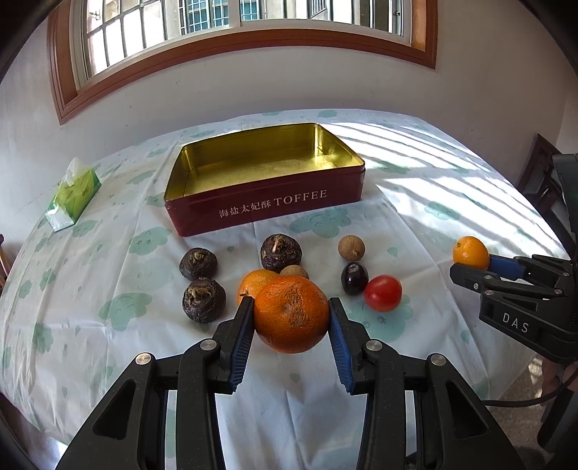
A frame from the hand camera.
Which way must the camera pan, right or left, for the cherry tomato at 383,293 to arrive at the middle of the frame?

Right

If you stood in front of the camera facing into its lens, which hand would be on the side of the cherry tomato at 383,293: left or right?

Left

To bring the camera into contact with one of the dark plum-like fruit at 354,277 or the mandarin at 291,313, which needs more travel?

The dark plum-like fruit

